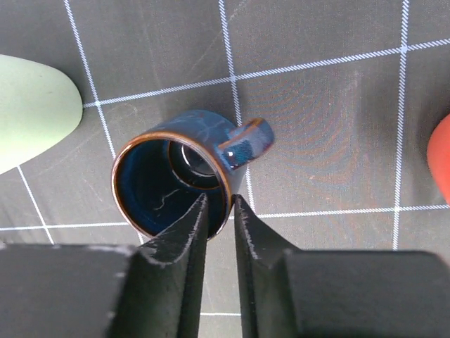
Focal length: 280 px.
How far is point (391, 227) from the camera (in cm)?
20.4
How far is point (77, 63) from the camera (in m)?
0.206
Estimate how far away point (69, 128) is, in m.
0.208
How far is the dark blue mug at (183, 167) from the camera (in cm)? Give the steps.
Actual span ≈ 8.3 cm
Edge pixels: (144, 234), (216, 113)
Span in pixels = √((216 − 144)² + (234 − 113)²) = 141 px
Depth = focal length × actual span ÷ span in pixels = 280 × 8.3 ÷ 141 = 16.5 cm
